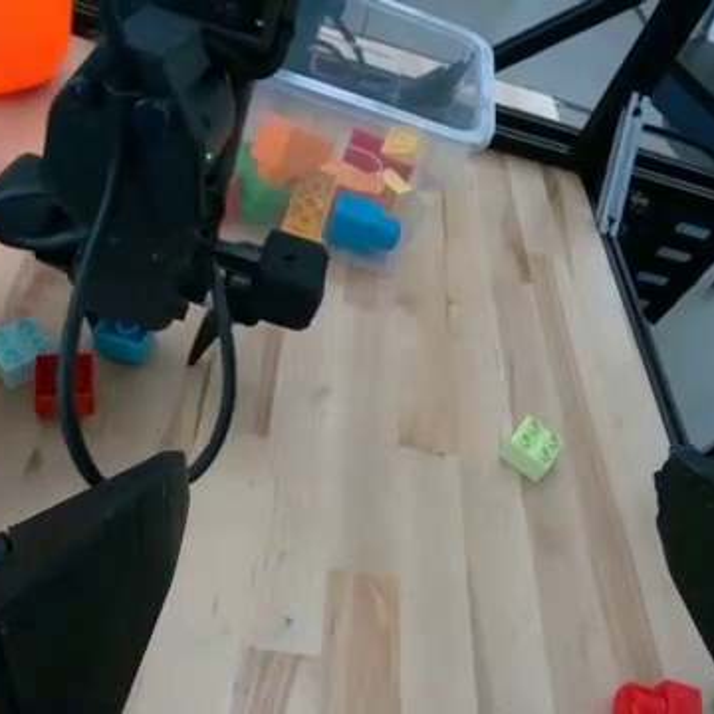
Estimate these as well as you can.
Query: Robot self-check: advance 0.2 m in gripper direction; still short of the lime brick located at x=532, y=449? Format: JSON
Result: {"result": true}
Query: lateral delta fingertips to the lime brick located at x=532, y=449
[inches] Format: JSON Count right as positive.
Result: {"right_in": 4.3}
